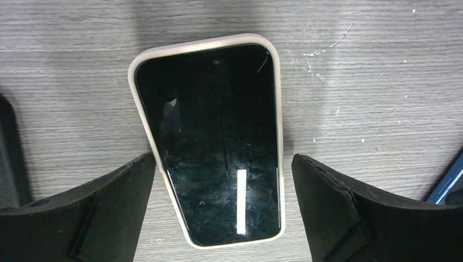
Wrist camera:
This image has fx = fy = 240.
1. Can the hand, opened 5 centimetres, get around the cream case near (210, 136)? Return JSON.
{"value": false}
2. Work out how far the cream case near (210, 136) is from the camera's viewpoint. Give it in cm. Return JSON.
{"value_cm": 13.6}
